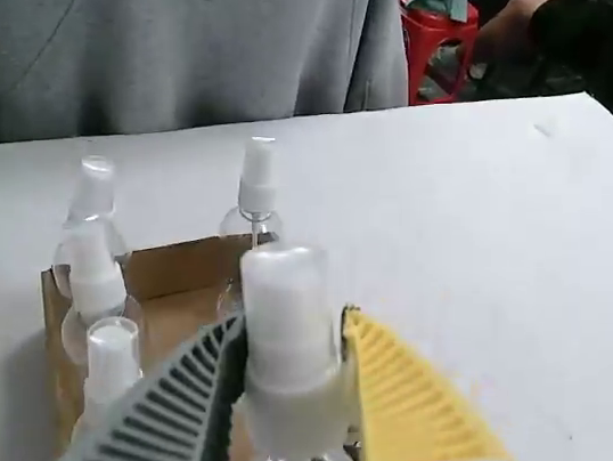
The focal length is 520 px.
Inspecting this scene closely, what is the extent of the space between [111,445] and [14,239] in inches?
12.61

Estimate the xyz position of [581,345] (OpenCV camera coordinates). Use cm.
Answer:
(20.3, 8.4, 39.2)

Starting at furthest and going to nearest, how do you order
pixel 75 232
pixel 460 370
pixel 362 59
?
pixel 362 59
pixel 460 370
pixel 75 232

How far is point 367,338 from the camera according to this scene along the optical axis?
0.363 ft

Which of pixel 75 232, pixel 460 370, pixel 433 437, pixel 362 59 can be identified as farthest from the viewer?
pixel 362 59

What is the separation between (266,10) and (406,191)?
0.192m

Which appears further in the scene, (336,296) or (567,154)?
(567,154)

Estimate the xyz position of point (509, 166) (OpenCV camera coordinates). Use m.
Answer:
(0.192, -0.061, 0.492)

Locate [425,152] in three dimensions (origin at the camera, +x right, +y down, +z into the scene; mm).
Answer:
(110, -72, 479)

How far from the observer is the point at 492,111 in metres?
0.539

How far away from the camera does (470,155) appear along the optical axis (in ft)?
1.605

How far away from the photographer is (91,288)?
22.1cm

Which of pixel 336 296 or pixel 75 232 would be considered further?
pixel 336 296

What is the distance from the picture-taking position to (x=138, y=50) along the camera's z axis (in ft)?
1.341

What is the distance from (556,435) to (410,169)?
23.0cm

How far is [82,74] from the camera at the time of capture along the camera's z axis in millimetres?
411

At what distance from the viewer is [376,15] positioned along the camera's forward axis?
1.583ft

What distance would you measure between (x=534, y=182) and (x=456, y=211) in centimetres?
10.1

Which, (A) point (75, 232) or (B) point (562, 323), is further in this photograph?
(B) point (562, 323)

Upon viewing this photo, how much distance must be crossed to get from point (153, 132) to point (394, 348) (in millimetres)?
379

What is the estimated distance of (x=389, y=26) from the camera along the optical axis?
49.3cm

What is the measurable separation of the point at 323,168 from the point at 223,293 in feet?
0.494

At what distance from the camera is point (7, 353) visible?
0.994ft
